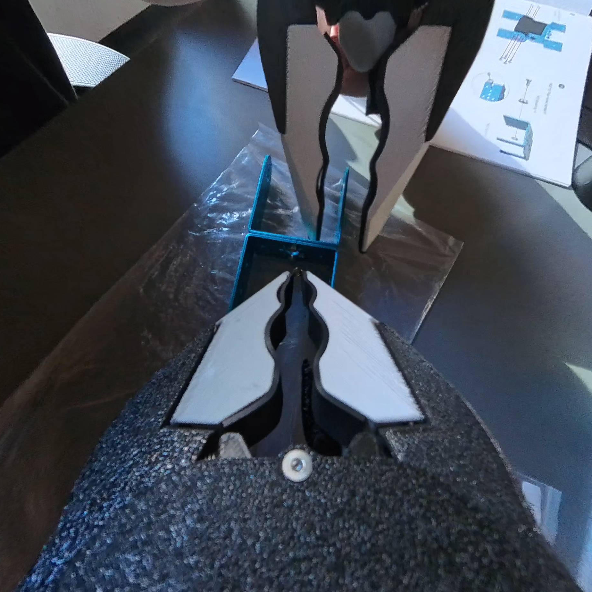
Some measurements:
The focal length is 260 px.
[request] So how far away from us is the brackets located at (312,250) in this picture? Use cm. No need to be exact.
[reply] 16
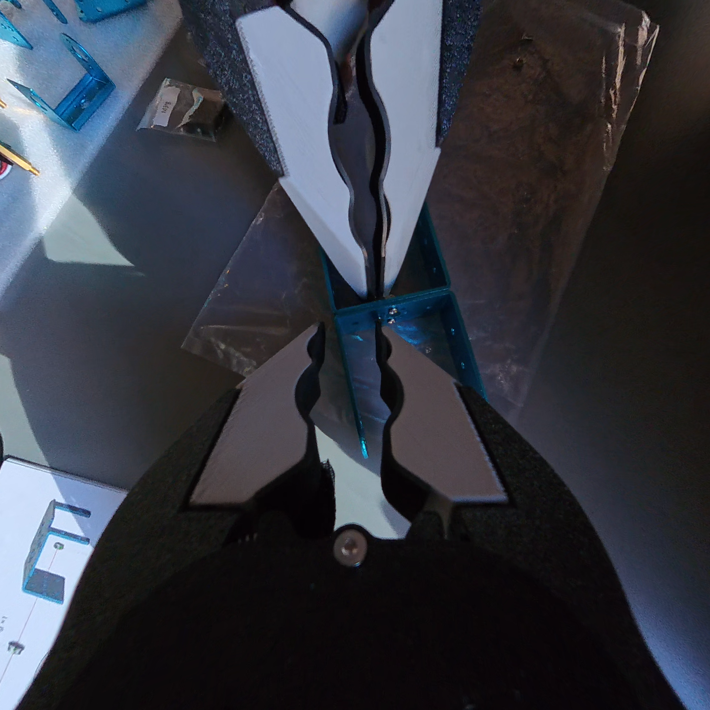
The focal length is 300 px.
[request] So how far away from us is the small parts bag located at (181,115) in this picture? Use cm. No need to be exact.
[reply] 20
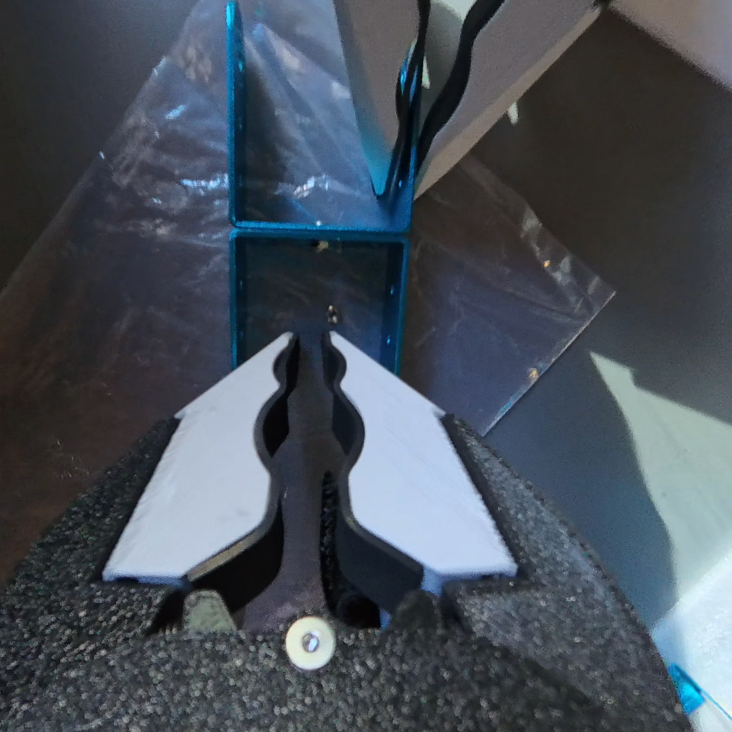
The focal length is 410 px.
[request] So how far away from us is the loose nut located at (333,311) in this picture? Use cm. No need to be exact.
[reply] 16
